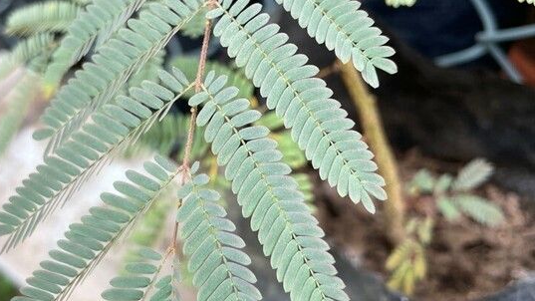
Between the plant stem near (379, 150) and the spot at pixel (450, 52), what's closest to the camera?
The plant stem near (379, 150).
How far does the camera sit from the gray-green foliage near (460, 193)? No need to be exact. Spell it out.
Fifty-three centimetres.
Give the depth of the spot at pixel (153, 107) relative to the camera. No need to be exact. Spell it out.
Thirty-three centimetres.
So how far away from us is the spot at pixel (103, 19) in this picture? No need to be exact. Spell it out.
Thirty-five centimetres.
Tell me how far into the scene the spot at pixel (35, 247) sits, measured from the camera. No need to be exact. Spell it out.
Sixty-five centimetres.
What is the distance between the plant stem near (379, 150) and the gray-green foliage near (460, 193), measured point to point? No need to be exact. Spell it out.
Nine centimetres.
